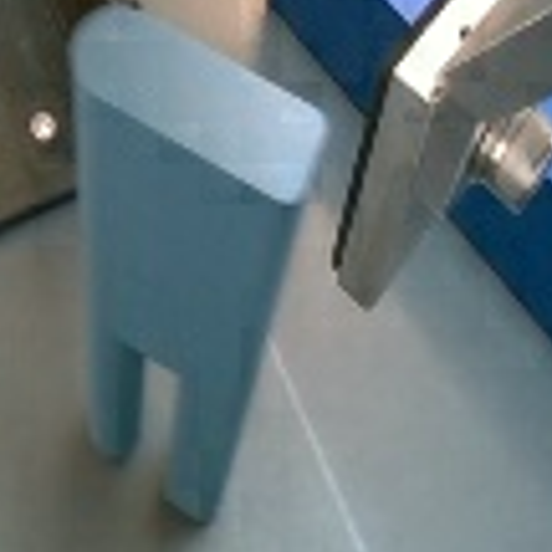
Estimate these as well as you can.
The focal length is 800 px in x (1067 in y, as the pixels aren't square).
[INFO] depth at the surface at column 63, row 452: 27.7 centimeters
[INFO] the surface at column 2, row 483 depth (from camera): 26.9 centimeters
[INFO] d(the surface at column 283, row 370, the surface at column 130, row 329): 10.2 centimeters
